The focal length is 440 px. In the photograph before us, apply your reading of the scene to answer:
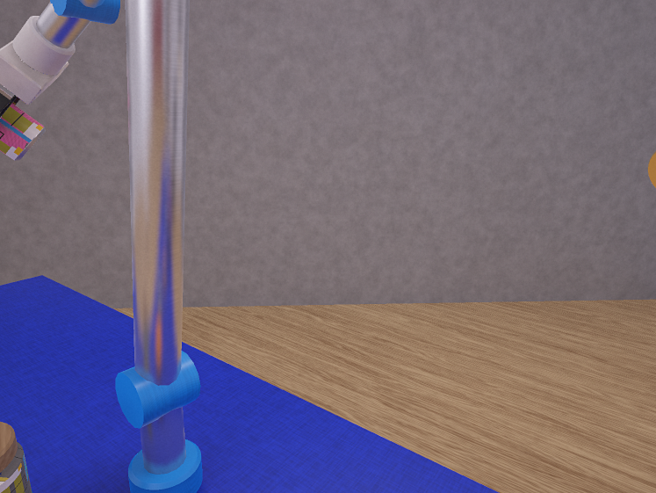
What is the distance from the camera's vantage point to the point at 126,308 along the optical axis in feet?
8.794

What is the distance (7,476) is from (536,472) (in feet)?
5.417

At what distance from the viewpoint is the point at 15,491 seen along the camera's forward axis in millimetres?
319

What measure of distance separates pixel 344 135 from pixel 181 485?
7.536ft

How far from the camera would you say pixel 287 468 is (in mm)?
500

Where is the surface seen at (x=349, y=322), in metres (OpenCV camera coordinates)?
(0.128, 0.446, 2.601)

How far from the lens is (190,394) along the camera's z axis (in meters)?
0.436

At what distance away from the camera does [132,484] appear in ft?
1.434

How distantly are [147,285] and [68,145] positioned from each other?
8.066 ft

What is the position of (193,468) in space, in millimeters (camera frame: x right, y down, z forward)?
(-140, 230, 453)

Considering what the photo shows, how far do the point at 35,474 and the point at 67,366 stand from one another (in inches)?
9.23

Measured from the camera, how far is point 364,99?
8.217ft

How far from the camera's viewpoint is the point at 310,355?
222.0cm

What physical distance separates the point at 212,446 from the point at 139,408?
0.162 m

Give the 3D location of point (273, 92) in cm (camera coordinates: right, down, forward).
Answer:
(-30.2, -84.8, 244.0)

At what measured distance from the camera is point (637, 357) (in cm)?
230.9

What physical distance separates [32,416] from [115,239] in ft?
7.183

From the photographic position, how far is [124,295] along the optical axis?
104.99 inches
